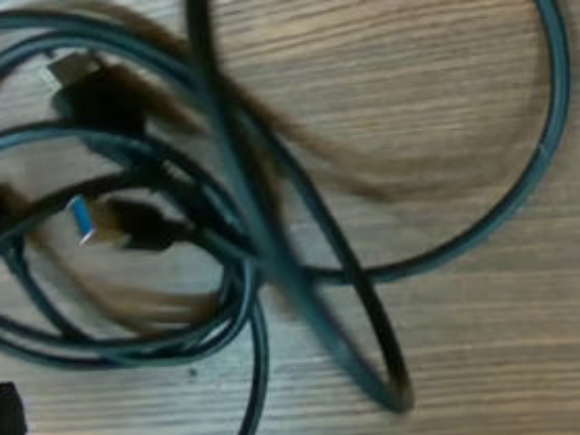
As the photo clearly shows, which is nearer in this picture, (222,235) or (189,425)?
(222,235)

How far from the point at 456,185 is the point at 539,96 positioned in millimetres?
39

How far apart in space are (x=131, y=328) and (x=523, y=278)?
0.510ft

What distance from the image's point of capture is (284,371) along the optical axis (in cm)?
27.4

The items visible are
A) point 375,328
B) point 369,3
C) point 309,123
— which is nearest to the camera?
point 369,3

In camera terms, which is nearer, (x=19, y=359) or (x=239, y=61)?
(x=239, y=61)

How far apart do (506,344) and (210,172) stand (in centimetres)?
12.4

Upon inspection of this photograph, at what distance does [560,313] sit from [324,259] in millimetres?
86

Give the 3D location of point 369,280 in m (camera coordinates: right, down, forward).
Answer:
(0.029, 0.022, 0.241)

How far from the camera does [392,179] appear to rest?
220mm

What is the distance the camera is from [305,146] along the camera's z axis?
222 millimetres

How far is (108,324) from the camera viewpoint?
282 millimetres

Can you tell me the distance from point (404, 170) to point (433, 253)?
1.26 inches

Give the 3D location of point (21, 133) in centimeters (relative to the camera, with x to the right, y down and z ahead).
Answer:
(-9.1, -2.9, 23.7)

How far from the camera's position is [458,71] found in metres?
0.197

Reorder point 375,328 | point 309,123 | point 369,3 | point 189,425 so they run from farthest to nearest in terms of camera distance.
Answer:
point 189,425 → point 375,328 → point 309,123 → point 369,3

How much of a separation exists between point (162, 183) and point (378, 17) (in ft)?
0.295

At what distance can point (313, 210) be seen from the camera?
228mm

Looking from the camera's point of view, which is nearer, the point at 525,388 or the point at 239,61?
the point at 239,61

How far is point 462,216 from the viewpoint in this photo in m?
0.221

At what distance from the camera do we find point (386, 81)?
20.4 cm

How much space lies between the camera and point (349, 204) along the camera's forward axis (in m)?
0.229

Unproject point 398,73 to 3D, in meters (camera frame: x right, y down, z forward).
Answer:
(0.034, -0.044, 0.202)
